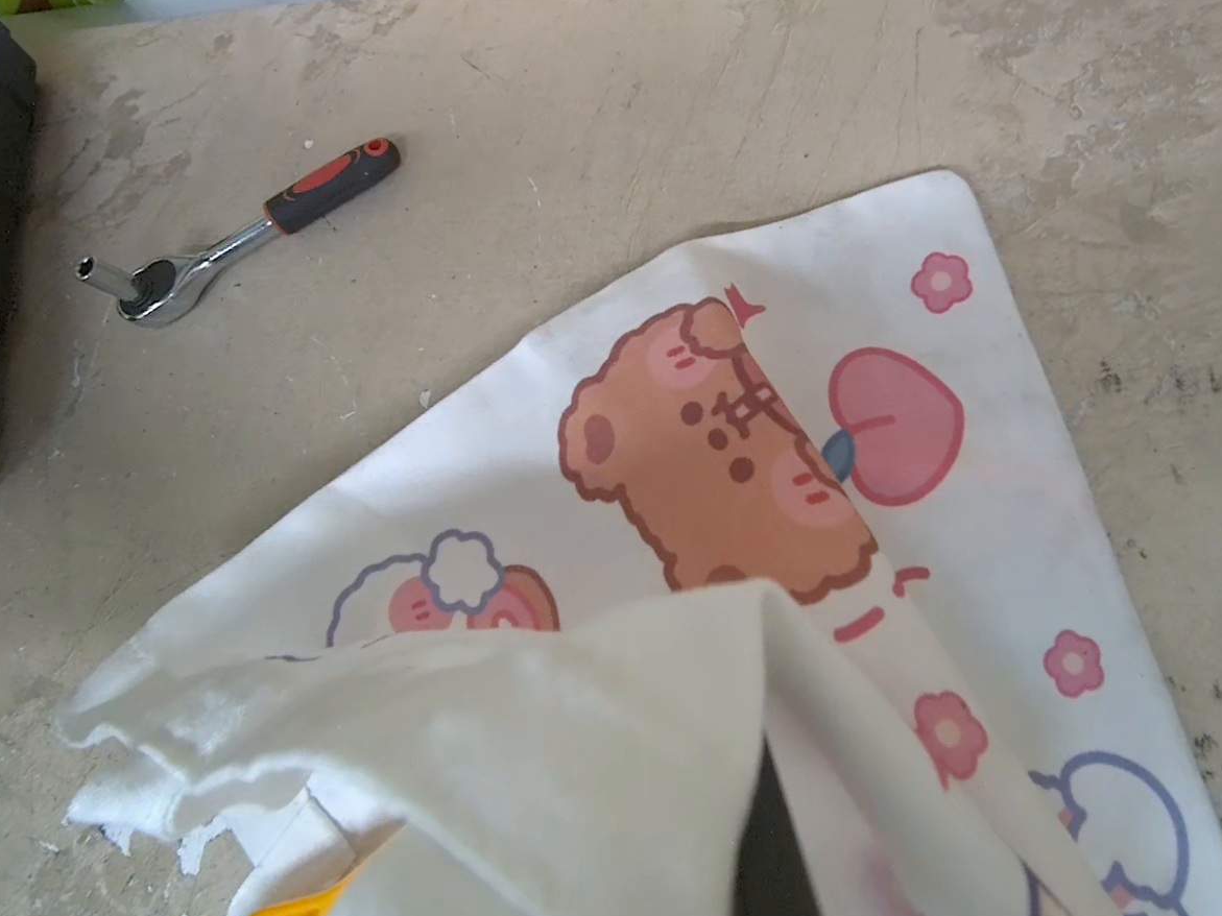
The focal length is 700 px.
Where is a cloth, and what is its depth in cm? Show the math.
Pixel: (784, 414)
Edge pixels: (246, 885), (1113, 559)
Apparent size = √((1113 − 246)² + (885 − 559)²) = 926 px
True size ≈ 31.1 cm
Distance = focal length × true size ÷ apparent size = 700 × 31.1 ÷ 926 = 23.5 cm
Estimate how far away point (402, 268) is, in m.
0.335
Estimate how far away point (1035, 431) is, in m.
0.259
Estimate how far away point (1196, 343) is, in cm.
26.1
